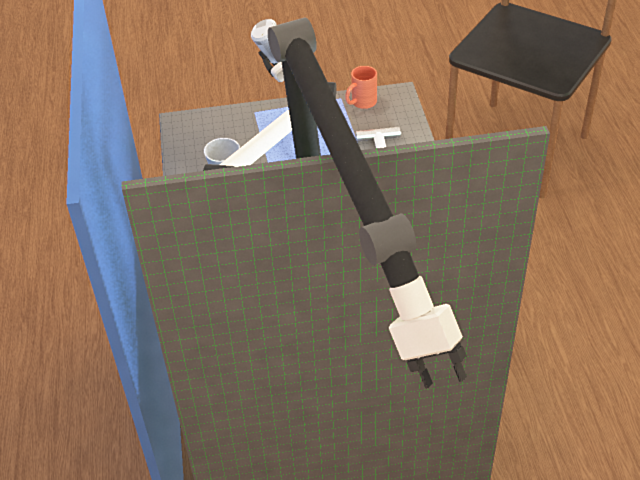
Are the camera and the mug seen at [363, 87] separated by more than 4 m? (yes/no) no
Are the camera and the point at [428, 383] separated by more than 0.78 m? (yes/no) yes
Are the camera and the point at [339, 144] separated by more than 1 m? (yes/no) yes
